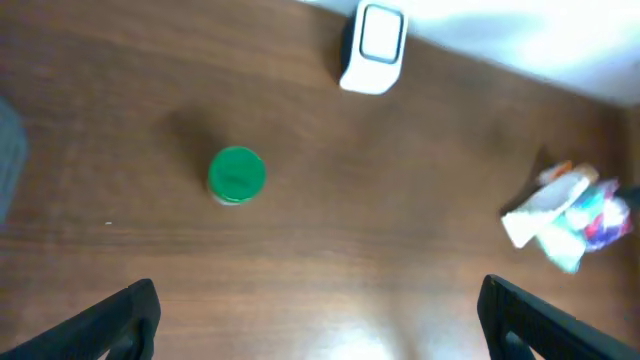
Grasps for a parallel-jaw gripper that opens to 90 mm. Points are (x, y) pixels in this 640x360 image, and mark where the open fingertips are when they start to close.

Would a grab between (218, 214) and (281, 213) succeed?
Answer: No

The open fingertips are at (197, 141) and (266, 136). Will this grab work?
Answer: No

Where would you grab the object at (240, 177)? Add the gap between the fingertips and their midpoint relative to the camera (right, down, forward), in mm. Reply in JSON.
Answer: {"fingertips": [[207, 155], [261, 199]], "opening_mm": 86, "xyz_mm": [-110, -3, 415]}

